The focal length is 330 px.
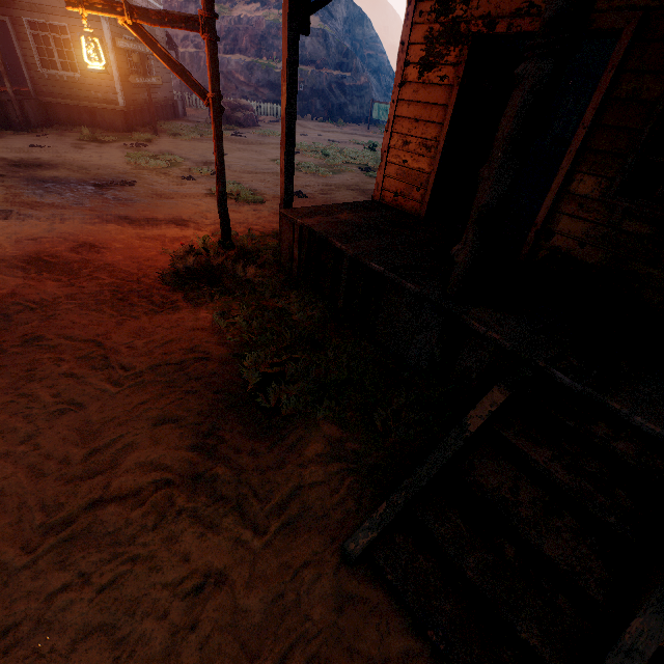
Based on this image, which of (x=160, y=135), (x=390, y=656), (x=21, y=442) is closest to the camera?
(x=390, y=656)

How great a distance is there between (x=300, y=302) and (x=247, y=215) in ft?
13.2

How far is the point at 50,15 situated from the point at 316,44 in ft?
85.3

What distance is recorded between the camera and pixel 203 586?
200 cm

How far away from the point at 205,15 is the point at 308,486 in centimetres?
557

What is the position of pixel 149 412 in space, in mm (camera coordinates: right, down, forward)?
(-1621, 716, 2955)

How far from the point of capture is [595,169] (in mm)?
3451

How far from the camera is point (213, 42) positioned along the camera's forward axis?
4332mm

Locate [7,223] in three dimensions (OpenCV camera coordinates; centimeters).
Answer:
(-570, -191, 584)

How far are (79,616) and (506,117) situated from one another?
13.3 ft

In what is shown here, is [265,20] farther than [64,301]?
Yes

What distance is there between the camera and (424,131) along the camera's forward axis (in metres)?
4.84

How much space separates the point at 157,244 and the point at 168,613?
5502 mm

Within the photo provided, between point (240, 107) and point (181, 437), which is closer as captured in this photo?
point (181, 437)

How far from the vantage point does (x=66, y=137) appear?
12.3 meters

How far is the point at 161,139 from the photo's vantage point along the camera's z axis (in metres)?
13.6

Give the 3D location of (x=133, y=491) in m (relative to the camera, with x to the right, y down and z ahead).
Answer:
(-1.44, 1.15, 2.40)

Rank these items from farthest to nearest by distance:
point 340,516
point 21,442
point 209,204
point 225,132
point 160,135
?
point 225,132 → point 160,135 → point 209,204 → point 21,442 → point 340,516

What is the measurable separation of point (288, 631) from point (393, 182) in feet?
18.8

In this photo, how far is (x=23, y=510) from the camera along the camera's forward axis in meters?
2.22

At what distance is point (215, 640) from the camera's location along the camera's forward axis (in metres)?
1.80

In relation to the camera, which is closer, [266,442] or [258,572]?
[258,572]

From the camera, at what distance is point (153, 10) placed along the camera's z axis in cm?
404
